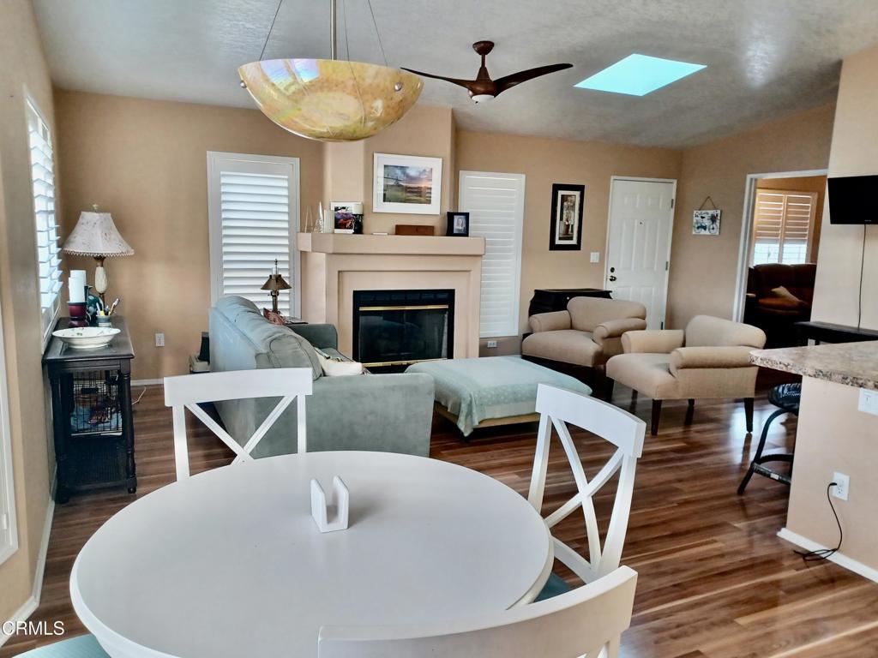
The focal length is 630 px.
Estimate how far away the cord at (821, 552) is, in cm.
283.5
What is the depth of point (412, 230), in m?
5.68
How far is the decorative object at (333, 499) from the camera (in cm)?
145.2
